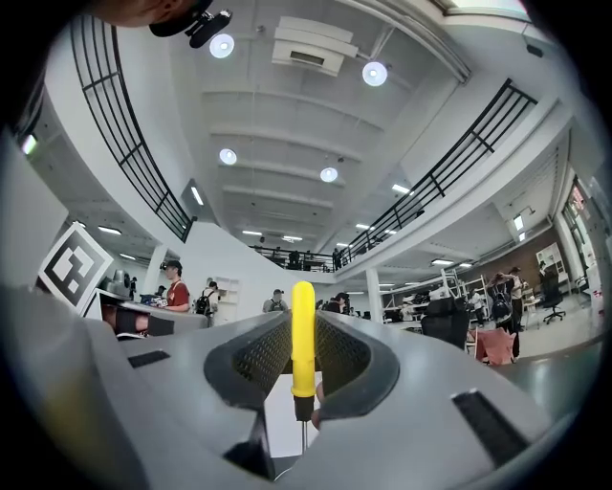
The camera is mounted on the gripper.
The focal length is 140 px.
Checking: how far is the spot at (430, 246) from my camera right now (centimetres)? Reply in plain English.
The range from the camera to the spot at (430, 246) is 296 centimetres.
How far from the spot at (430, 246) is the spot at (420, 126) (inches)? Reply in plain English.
The 3D distance between the spot at (420, 126) and the spot at (430, 246) comes to 117 inches.
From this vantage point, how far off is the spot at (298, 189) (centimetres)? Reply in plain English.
Relative to the camera, the spot at (298, 189) sits at a depth of 593 centimetres.
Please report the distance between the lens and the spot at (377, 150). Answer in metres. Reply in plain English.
The camera sees the spot at (377, 150) at a depth of 3.92 metres.
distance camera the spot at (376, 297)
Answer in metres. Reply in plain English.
Along the camera's viewing axis, the spot at (376, 297) is 3.37 metres out.
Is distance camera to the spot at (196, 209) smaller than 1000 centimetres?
Yes
